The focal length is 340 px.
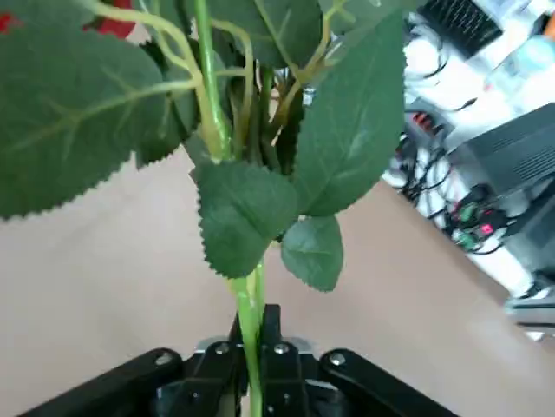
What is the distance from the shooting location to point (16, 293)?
1.601ft

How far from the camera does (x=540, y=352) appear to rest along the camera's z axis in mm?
558

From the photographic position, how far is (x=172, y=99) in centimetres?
8.4

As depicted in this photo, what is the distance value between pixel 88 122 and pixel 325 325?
0.51m

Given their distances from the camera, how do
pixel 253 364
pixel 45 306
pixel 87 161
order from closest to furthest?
pixel 87 161, pixel 253 364, pixel 45 306

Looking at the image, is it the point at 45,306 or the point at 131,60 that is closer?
the point at 131,60

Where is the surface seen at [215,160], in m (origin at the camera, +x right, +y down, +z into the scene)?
(-0.018, -0.015, 0.097)

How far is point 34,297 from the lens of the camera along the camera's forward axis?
48.9cm

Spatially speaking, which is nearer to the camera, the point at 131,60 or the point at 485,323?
the point at 131,60

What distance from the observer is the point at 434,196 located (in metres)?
0.63

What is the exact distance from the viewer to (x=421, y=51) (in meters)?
0.74

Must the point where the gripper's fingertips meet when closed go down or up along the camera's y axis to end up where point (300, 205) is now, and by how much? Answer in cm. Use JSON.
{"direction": "up", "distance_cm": 5.3}

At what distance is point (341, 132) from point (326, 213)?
0.93 inches

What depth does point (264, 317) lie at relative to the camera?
0.439 ft

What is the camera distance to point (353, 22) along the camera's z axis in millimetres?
83

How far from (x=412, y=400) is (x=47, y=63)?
115mm

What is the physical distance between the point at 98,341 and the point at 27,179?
50.0 cm

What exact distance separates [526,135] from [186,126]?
756 mm

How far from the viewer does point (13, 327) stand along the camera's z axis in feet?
1.55

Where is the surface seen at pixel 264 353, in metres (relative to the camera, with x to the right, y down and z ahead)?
(-0.005, 0.045, 0.108)

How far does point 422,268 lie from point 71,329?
0.56 m

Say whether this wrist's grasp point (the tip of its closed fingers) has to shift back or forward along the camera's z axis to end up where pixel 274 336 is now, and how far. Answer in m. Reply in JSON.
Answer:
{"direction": "back", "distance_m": 0.036}

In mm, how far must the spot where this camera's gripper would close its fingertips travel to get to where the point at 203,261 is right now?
399

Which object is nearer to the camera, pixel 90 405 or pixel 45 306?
pixel 90 405

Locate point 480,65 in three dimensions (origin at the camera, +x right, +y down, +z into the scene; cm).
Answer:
(45.6, -33.3, 75.3)

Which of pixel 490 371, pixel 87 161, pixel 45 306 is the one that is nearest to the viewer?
pixel 87 161

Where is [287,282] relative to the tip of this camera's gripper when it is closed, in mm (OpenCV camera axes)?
(22, 61, 388)
